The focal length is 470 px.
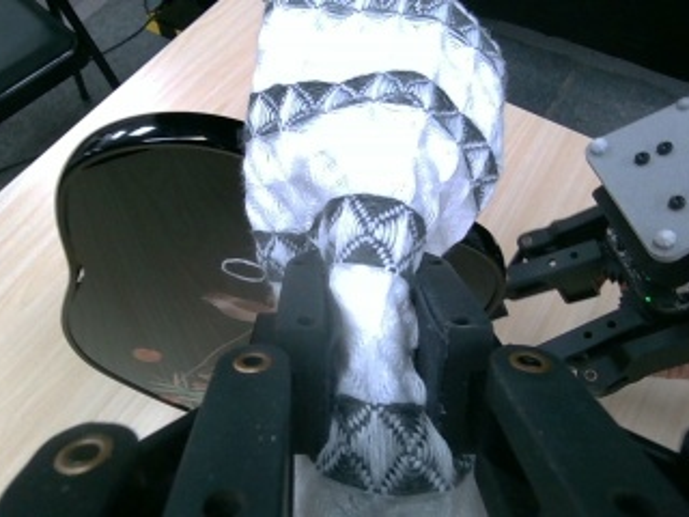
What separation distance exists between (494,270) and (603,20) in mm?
1234

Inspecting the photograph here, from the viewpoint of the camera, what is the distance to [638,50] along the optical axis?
44.85 inches

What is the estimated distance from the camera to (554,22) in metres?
1.199

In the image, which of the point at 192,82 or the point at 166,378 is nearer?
the point at 166,378

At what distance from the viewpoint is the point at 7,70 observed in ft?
2.629

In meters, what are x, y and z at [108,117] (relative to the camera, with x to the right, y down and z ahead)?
(-0.237, -0.142, 0.456)

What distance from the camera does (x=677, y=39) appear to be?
107.9 centimetres

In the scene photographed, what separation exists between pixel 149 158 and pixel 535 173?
372 mm

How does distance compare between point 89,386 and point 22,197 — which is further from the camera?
point 22,197

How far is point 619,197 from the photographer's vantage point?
176 mm

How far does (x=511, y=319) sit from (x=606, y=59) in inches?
48.57

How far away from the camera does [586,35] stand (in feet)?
3.869

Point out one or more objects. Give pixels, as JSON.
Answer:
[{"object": "cloth", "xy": [373, 162]}]

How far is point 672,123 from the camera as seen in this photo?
0.573 feet

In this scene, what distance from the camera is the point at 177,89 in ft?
1.550

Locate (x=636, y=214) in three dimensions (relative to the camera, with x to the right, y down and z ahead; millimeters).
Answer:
(104, -16, 172)

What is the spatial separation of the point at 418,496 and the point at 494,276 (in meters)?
0.127

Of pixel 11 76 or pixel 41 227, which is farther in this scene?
pixel 11 76
